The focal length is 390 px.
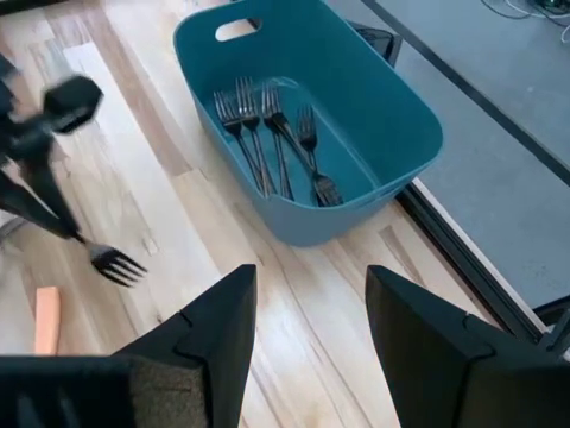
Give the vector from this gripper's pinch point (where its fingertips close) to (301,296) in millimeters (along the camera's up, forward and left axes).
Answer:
(-65, 284, -8)

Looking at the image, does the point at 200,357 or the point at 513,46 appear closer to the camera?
the point at 200,357

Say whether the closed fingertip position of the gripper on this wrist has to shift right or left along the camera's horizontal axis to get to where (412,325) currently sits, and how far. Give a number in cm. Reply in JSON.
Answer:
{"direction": "right", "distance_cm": 1.9}

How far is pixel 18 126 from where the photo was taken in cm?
28.4

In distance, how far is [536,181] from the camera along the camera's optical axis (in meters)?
1.567

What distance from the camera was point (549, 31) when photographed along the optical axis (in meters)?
2.095

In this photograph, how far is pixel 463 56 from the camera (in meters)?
1.931

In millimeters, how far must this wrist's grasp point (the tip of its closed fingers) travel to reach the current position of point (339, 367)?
287

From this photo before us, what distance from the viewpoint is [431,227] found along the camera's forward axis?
0.439 metres

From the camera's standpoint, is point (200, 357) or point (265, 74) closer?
point (200, 357)

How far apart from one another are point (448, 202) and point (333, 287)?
121.9cm

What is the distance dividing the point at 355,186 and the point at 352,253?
0.085m

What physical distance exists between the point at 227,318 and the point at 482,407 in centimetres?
4.6

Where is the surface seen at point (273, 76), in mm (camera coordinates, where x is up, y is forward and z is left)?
(185, 521, 16)

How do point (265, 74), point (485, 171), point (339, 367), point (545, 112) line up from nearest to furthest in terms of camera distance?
point (339, 367) < point (265, 74) < point (485, 171) < point (545, 112)

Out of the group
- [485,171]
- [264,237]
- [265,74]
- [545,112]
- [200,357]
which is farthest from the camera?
[545,112]

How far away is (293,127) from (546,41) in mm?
2222

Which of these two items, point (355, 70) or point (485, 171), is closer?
point (355, 70)

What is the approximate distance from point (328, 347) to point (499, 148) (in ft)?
5.220

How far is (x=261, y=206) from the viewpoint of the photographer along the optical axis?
1.228 feet

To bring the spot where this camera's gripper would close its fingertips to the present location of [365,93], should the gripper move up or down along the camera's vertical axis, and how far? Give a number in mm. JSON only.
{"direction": "up", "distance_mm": 154}

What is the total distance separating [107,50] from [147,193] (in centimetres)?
24.9

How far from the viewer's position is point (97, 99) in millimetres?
318

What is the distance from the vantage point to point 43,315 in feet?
1.137

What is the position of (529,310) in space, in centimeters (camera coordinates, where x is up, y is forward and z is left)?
(-10.1, 40.3, -25.4)

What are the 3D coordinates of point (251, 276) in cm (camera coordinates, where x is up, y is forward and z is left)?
(-1.6, 9.9, 0.9)

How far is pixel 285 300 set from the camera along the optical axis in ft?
1.278
